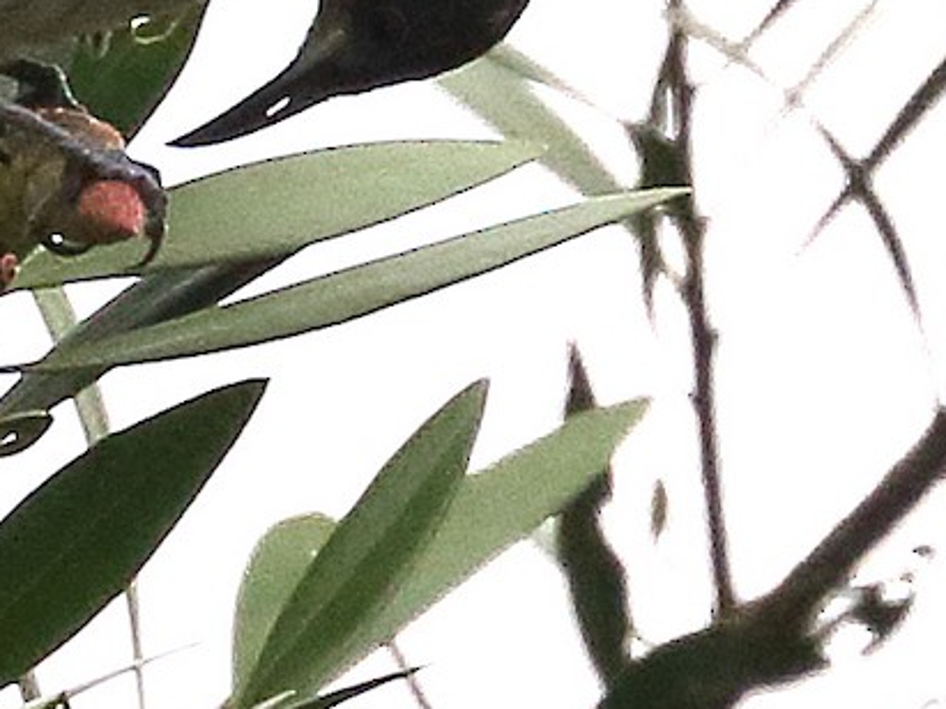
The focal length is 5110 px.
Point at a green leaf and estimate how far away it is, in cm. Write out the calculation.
Pixel: (351, 288)
Edges: (40, 364), (670, 194)
Size in the image = sqrt((670 - 40)**2 + (364 - 194)**2) = 653 px
True size ~ 5.8 cm
Distance = focal length * true size / size in the image = 5110 * 5.8 / 653 = 45.4 cm
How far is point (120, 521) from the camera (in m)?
0.457
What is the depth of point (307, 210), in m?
0.475
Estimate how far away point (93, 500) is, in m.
0.456
